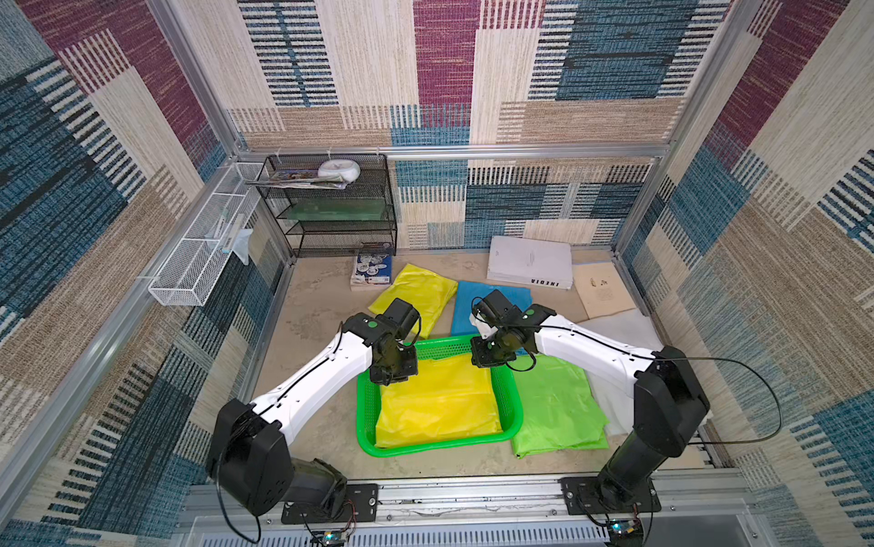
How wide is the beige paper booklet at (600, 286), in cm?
17.4
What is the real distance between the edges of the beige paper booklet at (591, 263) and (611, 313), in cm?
18.7
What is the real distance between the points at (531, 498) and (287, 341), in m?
0.763
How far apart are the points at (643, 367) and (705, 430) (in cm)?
62.2
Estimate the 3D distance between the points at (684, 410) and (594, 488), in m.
0.389
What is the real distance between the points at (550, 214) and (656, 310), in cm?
44.7
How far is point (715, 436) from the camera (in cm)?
85.3
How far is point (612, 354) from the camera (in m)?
0.516
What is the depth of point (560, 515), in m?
0.735
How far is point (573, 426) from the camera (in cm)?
83.3
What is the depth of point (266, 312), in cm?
112.5
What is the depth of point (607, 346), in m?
0.523
